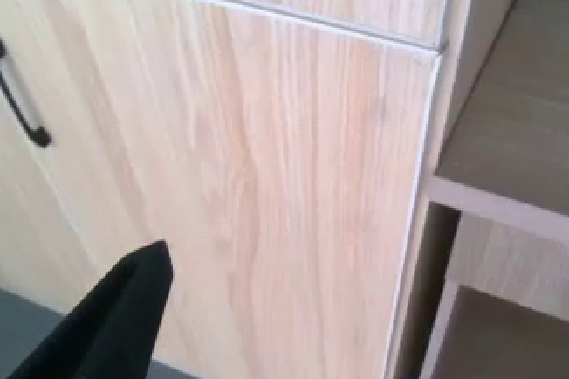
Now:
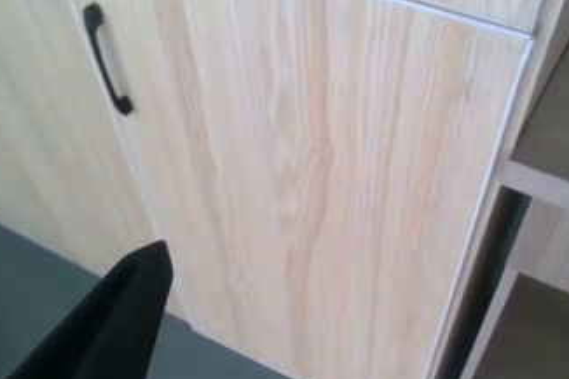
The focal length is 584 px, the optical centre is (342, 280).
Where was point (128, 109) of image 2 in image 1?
[45, 141]
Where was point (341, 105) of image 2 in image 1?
[259, 129]
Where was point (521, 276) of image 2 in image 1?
[462, 288]
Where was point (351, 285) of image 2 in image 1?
[295, 306]
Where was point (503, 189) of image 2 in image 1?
[432, 205]
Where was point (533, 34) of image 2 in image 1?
[440, 49]
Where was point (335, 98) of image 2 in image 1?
[253, 122]
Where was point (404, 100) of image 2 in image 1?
[321, 121]
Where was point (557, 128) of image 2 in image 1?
[481, 138]
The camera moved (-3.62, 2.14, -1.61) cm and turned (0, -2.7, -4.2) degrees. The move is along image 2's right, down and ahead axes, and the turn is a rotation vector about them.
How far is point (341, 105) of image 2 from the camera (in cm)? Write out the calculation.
Match in image 1: (259, 129)
Lens distortion: small
With the camera's turn undone = (259, 129) rotated by (0, 2.7, 4.2) degrees = (298, 125)
Shift in x = 298 - 341 = -43 px
Pixels from centre = 298 - 342 = -44 px
Depth = (focal length * move right - pixels from centre * move ahead) / shift = (584 * (-3.62) - (-44) * (-1.61)) / (-43) = (-2114.08 - 70.84) / (-43) = -2184.92 / (-43) = 50.8 cm
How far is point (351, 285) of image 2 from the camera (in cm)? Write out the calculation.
Match in image 1: (295, 306)
Lens distortion: small
With the camera's turn undone = (295, 306) rotated by (0, 2.7, 4.2) degrees = (321, 303)
Shift in x = 321 - 351 = -30 px
Pixels from centre = 321 - 342 = -21 px
Depth = (focal length * move right - pixels from centre * move ahead) / shift = (584 * (-3.62) - (-21) * (-1.61)) / (-30) = (-2114.08 - 33.81) / (-30) = -2147.89 / (-30) = 71.6 cm
